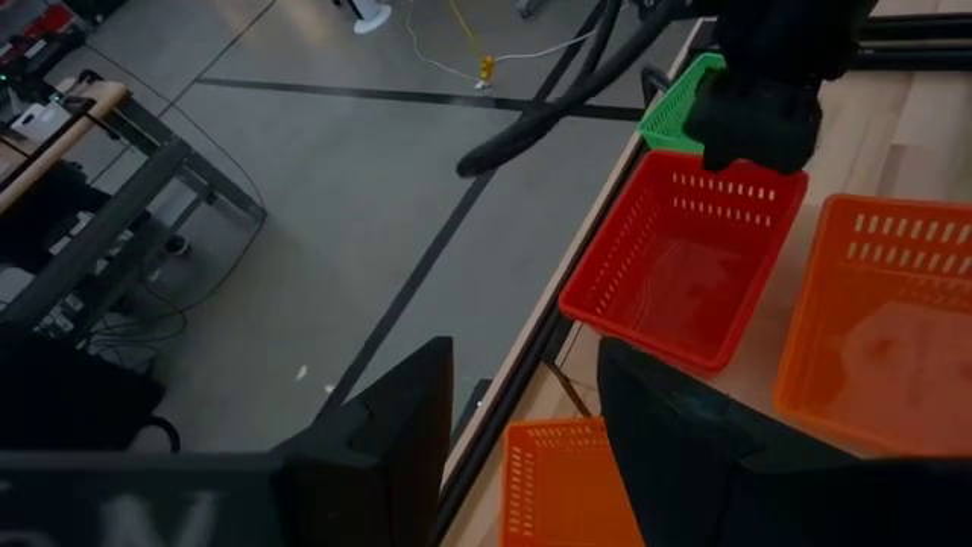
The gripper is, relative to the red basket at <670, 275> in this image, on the left.
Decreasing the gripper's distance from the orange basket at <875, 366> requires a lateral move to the right.
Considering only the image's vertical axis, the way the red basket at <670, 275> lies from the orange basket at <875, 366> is up.
